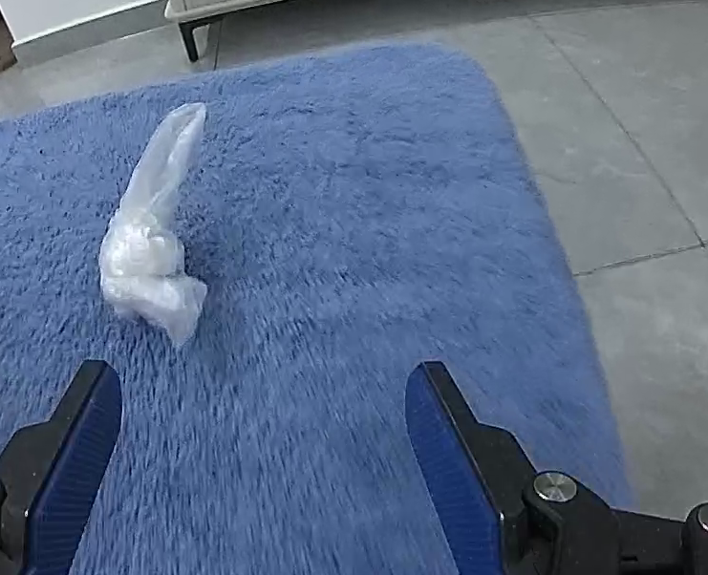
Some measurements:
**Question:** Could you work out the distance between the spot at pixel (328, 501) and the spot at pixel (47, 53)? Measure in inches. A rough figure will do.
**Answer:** Best guess: 72 inches.

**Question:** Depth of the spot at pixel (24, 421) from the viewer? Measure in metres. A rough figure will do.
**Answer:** 0.20 metres or so.

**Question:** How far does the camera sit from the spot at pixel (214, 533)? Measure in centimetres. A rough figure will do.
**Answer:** Around 17 centimetres.

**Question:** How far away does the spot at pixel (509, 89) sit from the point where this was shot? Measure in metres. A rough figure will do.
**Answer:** I'd say 1.12 metres.

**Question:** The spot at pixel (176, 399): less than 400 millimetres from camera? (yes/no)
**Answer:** Yes.

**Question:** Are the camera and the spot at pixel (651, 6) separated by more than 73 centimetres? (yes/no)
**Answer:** Yes.

